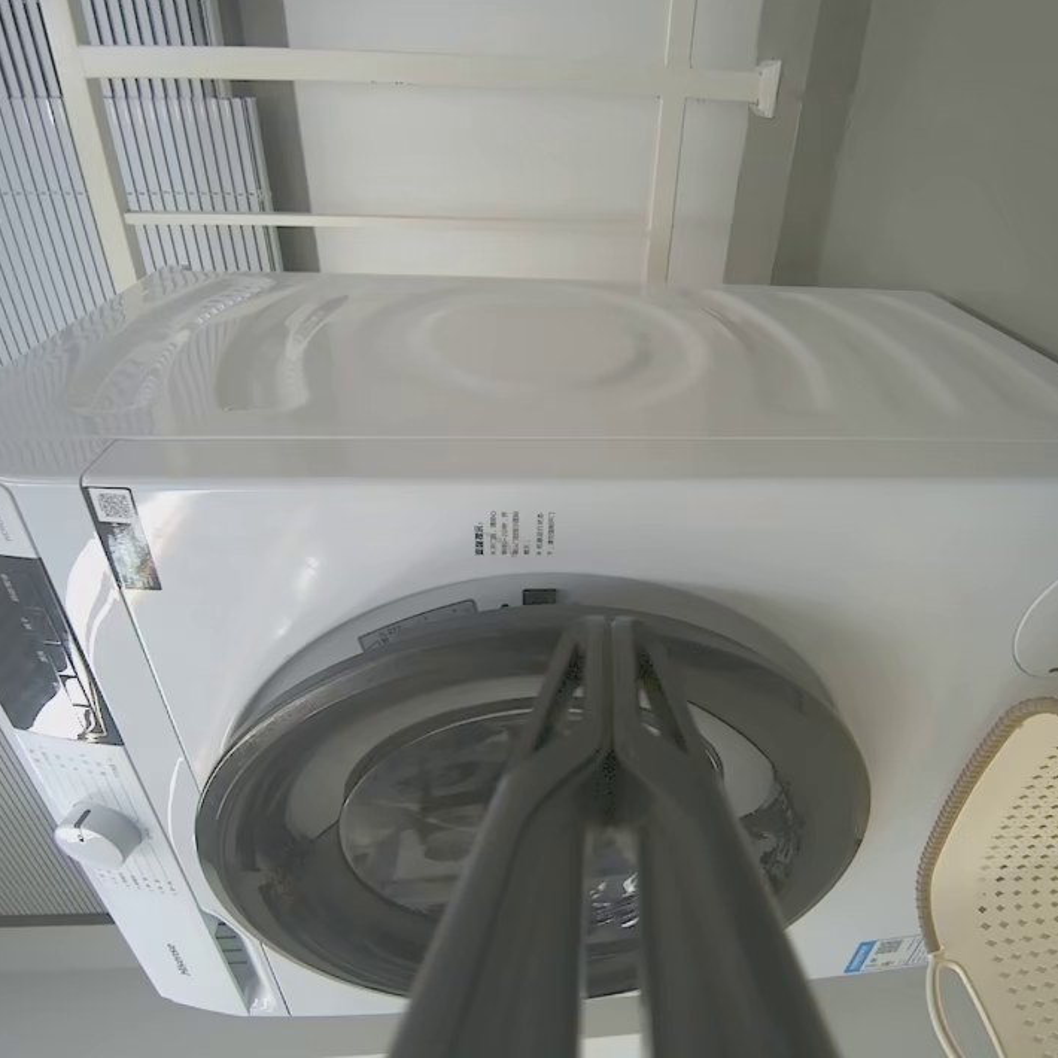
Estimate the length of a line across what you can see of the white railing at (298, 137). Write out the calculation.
True span ≈ 83.6 cm
Opposite edges: (73, 137), (681, 137)
Span in pixels = 681 - 73 = 608 px
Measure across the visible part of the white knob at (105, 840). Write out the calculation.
True span ≈ 5.4 cm
Opposite edges: (65, 817), (128, 854)
Span in pixels = √((128 - 65)² + (854 - 817)²) = 73 px
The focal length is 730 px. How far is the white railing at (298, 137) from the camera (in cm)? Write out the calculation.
Distance = focal length · true span / span in pixels = 730 · 83.6 / 608 = 100.4 cm
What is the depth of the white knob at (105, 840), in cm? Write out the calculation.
Distance = focal length · true span / span in pixels = 730 · 5.4 / 73 = 54.0 cm
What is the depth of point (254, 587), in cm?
43.8
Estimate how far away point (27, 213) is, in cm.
121.3
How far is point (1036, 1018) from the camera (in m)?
0.573
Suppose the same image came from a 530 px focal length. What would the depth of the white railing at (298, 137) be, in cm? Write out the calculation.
Distance = focal length · true span / span in pixels = 530 · 83.6 / 608 = 72.9 cm
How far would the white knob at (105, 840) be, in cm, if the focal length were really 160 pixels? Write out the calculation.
Distance = focal length · true span / span in pixels = 160 · 5.4 / 73 = 11.8 cm
